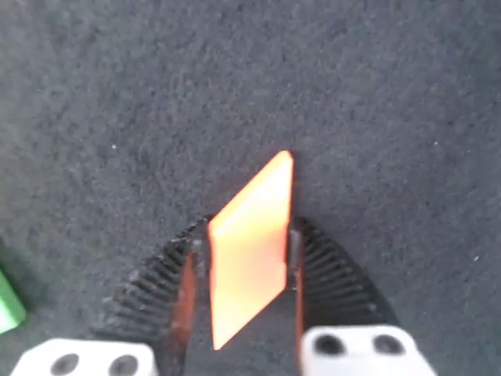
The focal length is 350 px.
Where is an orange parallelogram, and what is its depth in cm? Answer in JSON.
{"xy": [247, 233], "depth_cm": 11.1}
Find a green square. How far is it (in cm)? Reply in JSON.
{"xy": [12, 313], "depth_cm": 11.7}
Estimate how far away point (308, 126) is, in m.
0.106
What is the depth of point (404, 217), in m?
0.119
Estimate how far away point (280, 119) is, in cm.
10.4
